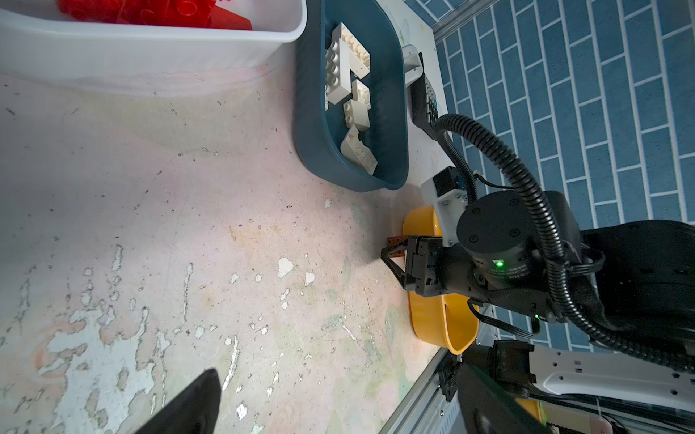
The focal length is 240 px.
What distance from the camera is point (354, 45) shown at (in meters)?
0.36

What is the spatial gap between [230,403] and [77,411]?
3.88 inches

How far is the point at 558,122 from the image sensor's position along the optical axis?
24.12 inches

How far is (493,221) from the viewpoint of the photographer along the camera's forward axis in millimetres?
175

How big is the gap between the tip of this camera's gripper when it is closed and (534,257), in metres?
0.15

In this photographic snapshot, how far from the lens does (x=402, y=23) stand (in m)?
0.57

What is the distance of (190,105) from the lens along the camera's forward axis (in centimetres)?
21.3

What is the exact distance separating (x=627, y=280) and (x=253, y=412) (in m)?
0.31

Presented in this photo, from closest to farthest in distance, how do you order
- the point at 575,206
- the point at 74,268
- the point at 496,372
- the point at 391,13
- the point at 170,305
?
the point at 74,268, the point at 170,305, the point at 496,372, the point at 391,13, the point at 575,206

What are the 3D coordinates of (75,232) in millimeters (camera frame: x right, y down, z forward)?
(-170, -3, 157)

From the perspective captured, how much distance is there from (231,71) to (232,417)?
0.992ft

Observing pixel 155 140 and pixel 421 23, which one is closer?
pixel 155 140

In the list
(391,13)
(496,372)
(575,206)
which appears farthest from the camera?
(575,206)

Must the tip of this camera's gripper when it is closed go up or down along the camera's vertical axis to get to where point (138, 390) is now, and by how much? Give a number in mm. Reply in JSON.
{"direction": "down", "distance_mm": 50}

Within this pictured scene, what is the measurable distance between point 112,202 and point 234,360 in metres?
0.15

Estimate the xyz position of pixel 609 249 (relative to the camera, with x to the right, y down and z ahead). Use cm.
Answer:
(19.7, 0.9, 17.8)

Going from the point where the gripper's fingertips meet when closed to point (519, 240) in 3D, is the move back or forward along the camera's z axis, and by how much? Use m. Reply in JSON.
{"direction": "forward", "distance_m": 0.063}

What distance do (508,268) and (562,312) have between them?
0.04m

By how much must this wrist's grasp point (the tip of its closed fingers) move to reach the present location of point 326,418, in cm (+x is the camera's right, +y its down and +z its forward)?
(-1.4, 14.6, 18.7)

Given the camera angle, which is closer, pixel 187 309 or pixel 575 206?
pixel 187 309

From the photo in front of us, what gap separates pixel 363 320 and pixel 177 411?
0.29m

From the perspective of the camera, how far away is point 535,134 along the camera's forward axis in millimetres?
648

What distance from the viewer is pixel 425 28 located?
672mm

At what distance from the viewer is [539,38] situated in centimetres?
60.5

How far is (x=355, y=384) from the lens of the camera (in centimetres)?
32.1

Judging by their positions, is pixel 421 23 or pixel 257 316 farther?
pixel 421 23

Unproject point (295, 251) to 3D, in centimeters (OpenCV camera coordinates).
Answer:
(-4.9, 1.7, 27.6)
